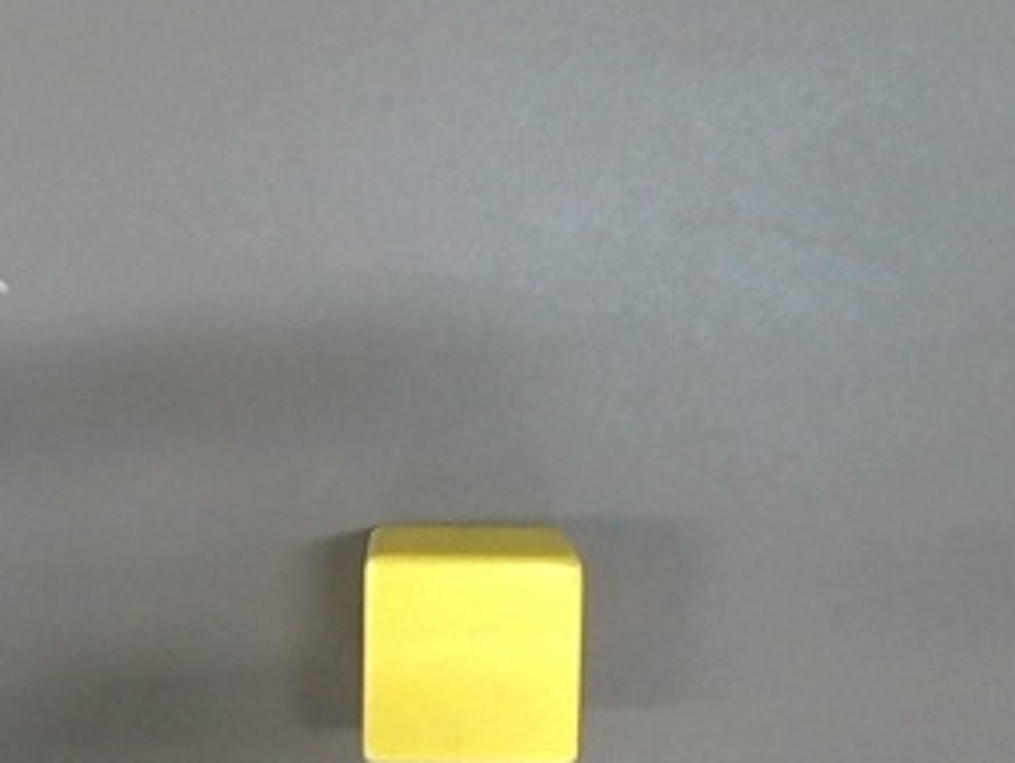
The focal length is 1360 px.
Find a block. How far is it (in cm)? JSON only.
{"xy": [467, 645], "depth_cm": 31.1}
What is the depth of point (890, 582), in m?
0.357
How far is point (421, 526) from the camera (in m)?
0.356
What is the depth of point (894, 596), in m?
0.358
